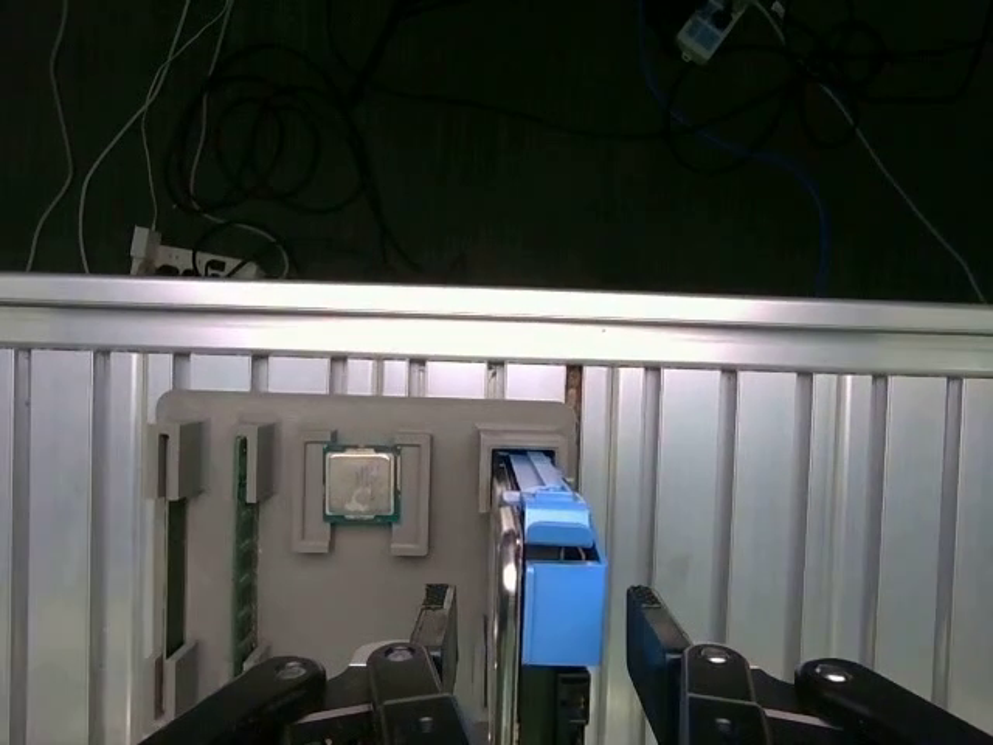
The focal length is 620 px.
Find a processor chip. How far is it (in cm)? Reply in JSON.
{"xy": [360, 474], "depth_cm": 29.1}
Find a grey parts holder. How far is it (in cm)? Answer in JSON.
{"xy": [339, 589], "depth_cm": 30.4}
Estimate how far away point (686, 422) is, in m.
0.316
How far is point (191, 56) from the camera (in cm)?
112.6
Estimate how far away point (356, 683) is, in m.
0.110
